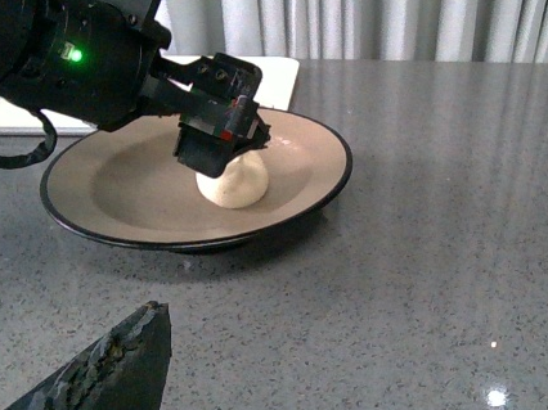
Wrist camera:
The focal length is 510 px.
I need to know: is the spot at pixel (336, 23) over 350 millimetres from the camera? Yes.
Which of the spot at pixel (88, 82) or the spot at pixel (310, 90) is the shorter distance from the camera? The spot at pixel (88, 82).
Taking the spot at pixel (13, 383) as the reference, how far behind it is the spot at pixel (418, 44) in depth? Don't use digits. Five hundred five millimetres.
Checking: how far is the spot at pixel (322, 81) from the spot at pixel (4, 178)? Don't use digits. Three hundred ninety-four millimetres.
